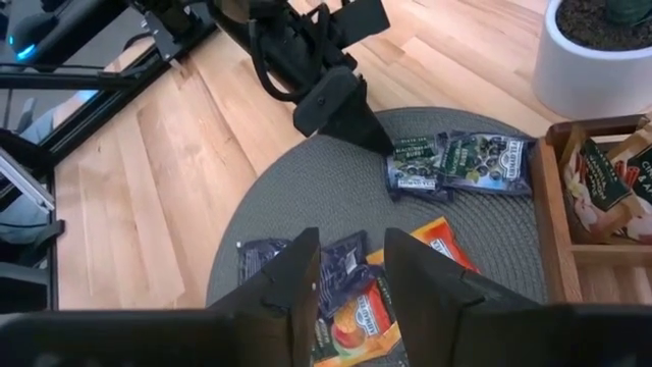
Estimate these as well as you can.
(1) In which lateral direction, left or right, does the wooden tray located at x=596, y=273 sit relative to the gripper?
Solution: Right.
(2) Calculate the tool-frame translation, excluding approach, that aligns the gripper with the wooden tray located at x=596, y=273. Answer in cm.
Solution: 17.9 cm to the right, 8.1 cm down.
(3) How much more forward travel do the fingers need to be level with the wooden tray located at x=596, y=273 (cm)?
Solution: About 9.6 cm.
